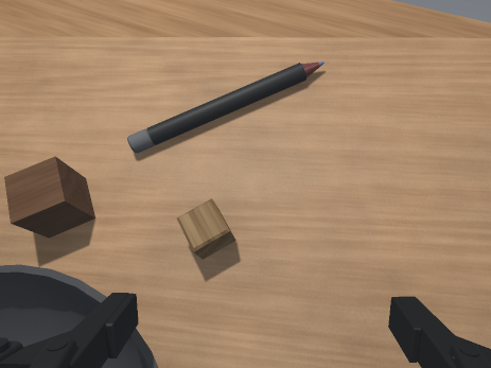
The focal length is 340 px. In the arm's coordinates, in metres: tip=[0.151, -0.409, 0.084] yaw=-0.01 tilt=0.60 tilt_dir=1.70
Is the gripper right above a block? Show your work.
Block: pixel (206, 229)
Going straight down, the gripper lands at: (272, 315)
Offset right in the image: about -0.030 m
Offset up in the image: about 0.037 m
Image right, in the arm's axes = (cos(yaw), sin(yaw)) = (cos(-0.01), sin(-0.01)) = (1.000, -0.010)
Image up, in the arm's axes = (-sin(yaw), cos(yaw)) = (0.010, 1.000)
Move = offset right * image right + offset up * image up = -0.030 * (1.000, -0.010) + 0.037 * (0.010, 1.000) = (-0.030, 0.037) m
Goal = tip + move = (0.151, -0.409) + (-0.030, 0.037) = (0.121, -0.372) m
Distance to move = sqrt((-0.030)^2 + 0.037^2) = 0.048 m
Lined up (within 0.02 m)? 0.048 >= 0.02, so no
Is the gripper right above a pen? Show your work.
Pen: pixel (221, 106)
Going straight down, the gripper lands at: (272, 315)
Offset right in the image: about -0.029 m
Offset up in the image: about 0.114 m
Image right, in the arm's axes = (cos(yaw), sin(yaw)) = (cos(-0.01), sin(-0.01)) = (1.000, -0.010)
Image up, in the arm's axes = (-sin(yaw), cos(yaw)) = (0.010, 1.000)
Move = offset right * image right + offset up * image up = -0.029 * (1.000, -0.010) + 0.114 * (0.010, 1.000) = (-0.028, 0.114) m
Goal = tip + move = (0.151, -0.409) + (-0.028, 0.114) = (0.123, -0.295) m
Distance to move = sqrt((-0.028)^2 + 0.114^2) = 0.117 m
Lined up (within 0.02 m)? 0.117 >= 0.02, so no
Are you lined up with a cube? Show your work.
Cube: pixel (48, 198)
Going straight down, the gripper lands at: (272, 315)
Offset right in the image: about -0.107 m
Offset up in the image: about 0.052 m
Image right, in the arm's axes = (cos(yaw), sin(yaw)) = (cos(-0.01), sin(-0.01)) = (1.000, -0.010)
Image up, in the arm's axes = (-sin(yaw), cos(yaw)) = (0.010, 1.000)
Move = offset right * image right + offset up * image up = -0.107 * (1.000, -0.010) + 0.052 * (0.010, 1.000) = (-0.106, 0.053) m
Goal = tip + move = (0.151, -0.409) + (-0.106, 0.053) = (0.045, -0.356) m
Distance to move = sqrt((-0.106)^2 + 0.053^2) = 0.119 m
Lined up (within 0.02 m)? 0.119 >= 0.02, so no
